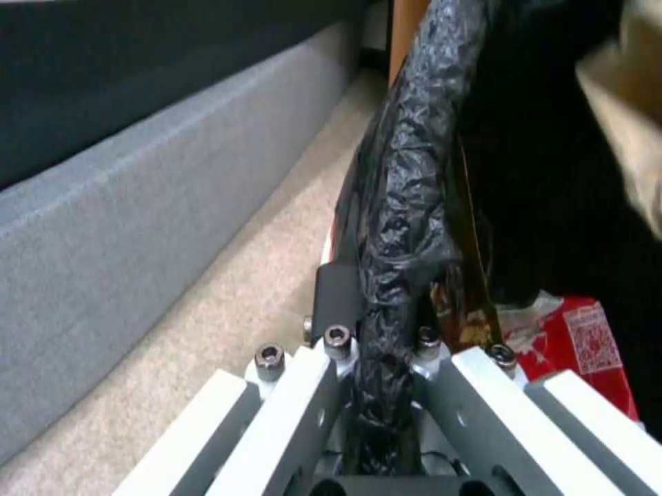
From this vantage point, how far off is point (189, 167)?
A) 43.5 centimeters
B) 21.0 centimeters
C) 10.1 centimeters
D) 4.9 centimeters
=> A
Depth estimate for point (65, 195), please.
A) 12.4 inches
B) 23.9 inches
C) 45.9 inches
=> A
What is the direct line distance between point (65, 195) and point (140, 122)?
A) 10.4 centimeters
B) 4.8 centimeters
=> A
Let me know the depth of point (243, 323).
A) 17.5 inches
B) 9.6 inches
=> A
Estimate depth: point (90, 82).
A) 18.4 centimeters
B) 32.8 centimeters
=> B
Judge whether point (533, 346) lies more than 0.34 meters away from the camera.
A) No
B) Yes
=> A
